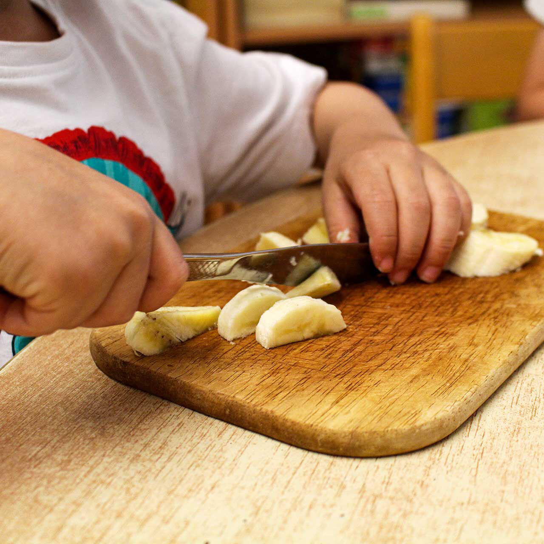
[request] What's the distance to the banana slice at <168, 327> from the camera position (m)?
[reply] The depth is 0.446 m.
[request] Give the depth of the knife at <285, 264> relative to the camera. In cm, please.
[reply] The camera is 48.9 cm from the knife at <285, 264>.
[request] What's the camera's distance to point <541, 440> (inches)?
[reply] Approximately 15.4 in.
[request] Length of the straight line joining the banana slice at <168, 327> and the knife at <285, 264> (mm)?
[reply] 75 mm or so.
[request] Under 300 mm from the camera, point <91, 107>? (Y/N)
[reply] N
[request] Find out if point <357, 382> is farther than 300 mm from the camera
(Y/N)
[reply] Y
